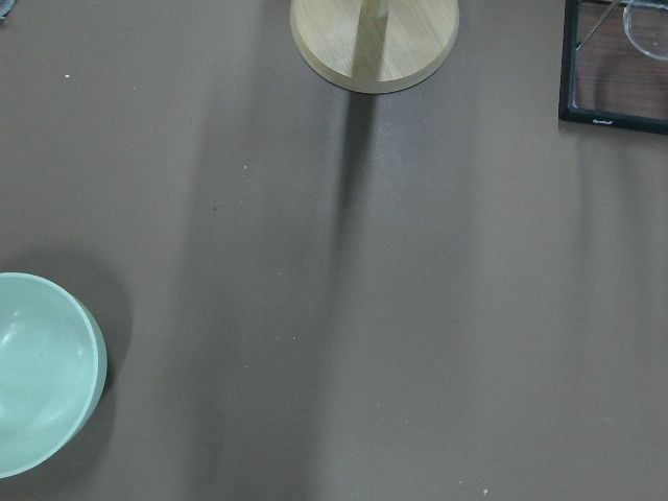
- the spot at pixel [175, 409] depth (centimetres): 37
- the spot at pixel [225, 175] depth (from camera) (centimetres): 41
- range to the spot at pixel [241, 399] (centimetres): 37
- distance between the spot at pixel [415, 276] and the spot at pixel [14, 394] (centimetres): 32
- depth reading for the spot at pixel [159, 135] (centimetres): 42
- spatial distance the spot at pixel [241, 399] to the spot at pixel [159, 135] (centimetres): 23
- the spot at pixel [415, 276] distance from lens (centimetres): 39
